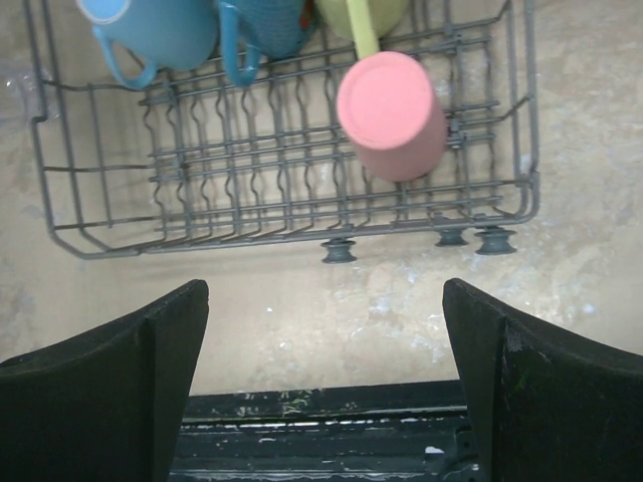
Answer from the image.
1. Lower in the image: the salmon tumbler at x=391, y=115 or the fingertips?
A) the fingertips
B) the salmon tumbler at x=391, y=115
A) the fingertips
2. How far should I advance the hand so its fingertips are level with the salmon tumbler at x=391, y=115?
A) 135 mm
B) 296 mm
A) 135 mm
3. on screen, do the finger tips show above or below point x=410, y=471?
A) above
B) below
A) above
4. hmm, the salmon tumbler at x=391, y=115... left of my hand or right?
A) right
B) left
A) right
